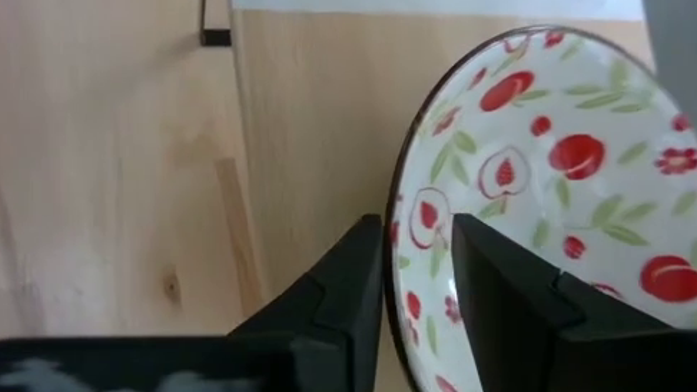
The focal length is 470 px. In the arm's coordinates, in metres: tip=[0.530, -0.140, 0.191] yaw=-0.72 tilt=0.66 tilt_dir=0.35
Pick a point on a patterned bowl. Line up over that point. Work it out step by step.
Patterned bowl: at (571, 192)
Spot straight below the gripper: (289, 253)
Error right in the image ≈ 0.067 m
Error up in the image ≈ 0.019 m
Image right, in the arm's axes = (cos(yaw), sin(yaw)) = (cos(-0.72), sin(-0.72)) = (0.752, -0.659)
Image up, in the arm's axes = (-sin(yaw), cos(yaw)) = (0.659, 0.752)
Move = error right * image right + error up * image up = 0.067 * (0.752, -0.659) + 0.019 * (0.659, 0.752) = (0.063, -0.030) m
Goal = tip + move = (0.530, -0.140) + (0.063, -0.030) = (0.593, -0.170) m
Length of the move = sqrt(0.063^2 + (-0.030)^2) = 0.070 m
Lined up to begin with (within 0.02 m)? 0.070 >= 0.02, so no
